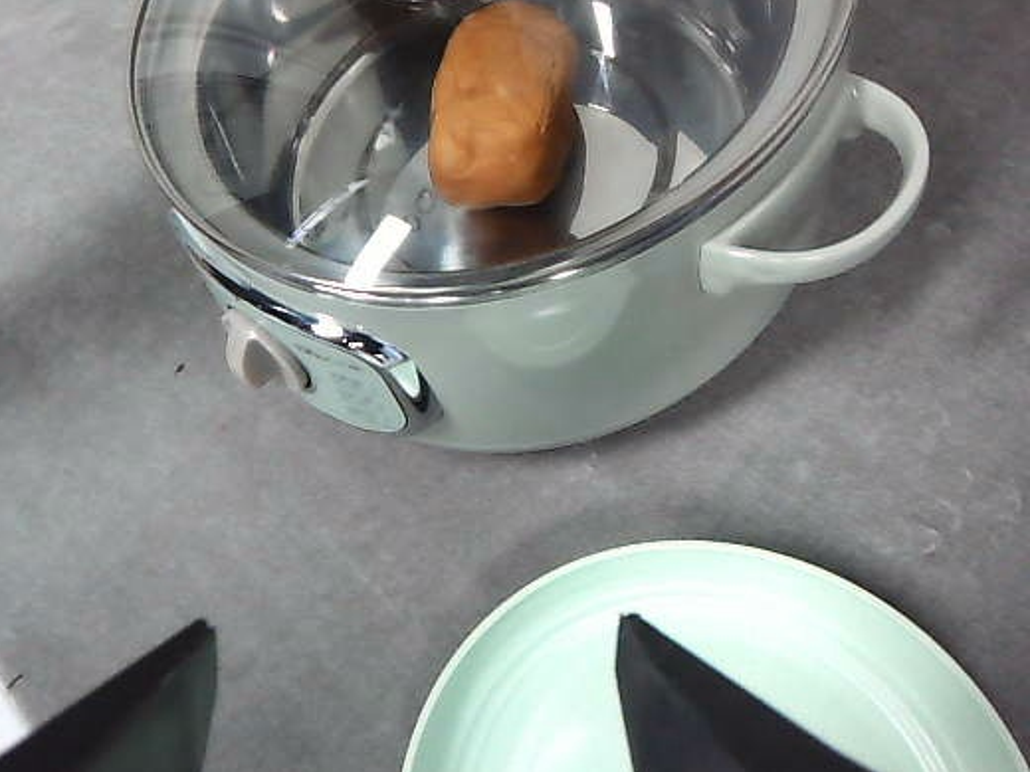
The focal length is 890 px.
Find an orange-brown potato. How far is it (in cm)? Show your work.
Pixel: (504, 117)
Edges: (502, 2), (502, 204)
Span in the image = 204 - 2 = 202 px
True span ≈ 7.8 cm
Distance = focal length × true span / span in the image = 890 × 7.8 / 202 = 34.4 cm
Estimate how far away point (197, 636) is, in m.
0.118
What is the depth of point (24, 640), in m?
0.402
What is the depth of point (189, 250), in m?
0.318
